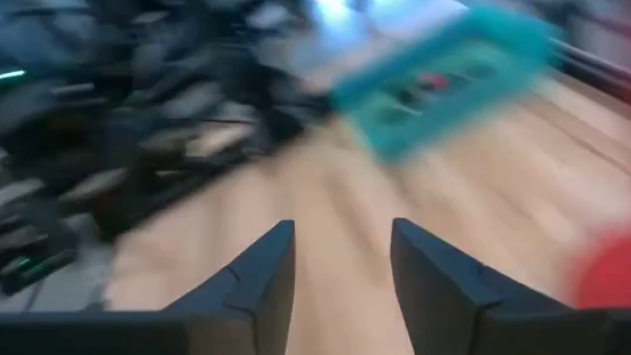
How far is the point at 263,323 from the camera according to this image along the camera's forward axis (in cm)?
6.2

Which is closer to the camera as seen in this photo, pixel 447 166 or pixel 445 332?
pixel 445 332

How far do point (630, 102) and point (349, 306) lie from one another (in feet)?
1.109

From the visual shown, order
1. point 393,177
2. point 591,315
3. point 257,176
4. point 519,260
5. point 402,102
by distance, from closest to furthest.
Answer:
point 591,315
point 519,260
point 393,177
point 402,102
point 257,176

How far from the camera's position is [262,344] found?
0.203 feet

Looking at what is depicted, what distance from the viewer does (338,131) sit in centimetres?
55.0

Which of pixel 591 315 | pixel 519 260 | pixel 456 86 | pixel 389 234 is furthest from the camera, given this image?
pixel 456 86

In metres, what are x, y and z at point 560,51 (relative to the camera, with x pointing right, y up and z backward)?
(0.285, 0.146, -0.430)

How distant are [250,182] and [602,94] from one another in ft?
1.473

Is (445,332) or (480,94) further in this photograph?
(480,94)

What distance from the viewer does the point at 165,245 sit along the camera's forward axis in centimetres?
56.7

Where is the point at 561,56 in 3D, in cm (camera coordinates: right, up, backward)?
(28.4, 14.0, -42.6)

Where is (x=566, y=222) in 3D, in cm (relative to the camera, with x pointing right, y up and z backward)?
(21.2, -3.8, -31.5)

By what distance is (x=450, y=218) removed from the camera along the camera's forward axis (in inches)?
14.52

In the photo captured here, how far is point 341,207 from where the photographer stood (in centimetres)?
44.8

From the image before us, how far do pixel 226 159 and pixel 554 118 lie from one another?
1.512 ft

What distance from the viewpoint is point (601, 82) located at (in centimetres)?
38.7

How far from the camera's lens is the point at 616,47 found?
39.9cm

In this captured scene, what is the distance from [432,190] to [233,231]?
0.889 feet

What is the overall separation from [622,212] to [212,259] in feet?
1.438

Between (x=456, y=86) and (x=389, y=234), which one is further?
(x=456, y=86)

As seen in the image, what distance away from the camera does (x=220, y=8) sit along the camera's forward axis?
0.519 meters

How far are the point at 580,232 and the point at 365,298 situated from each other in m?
0.190
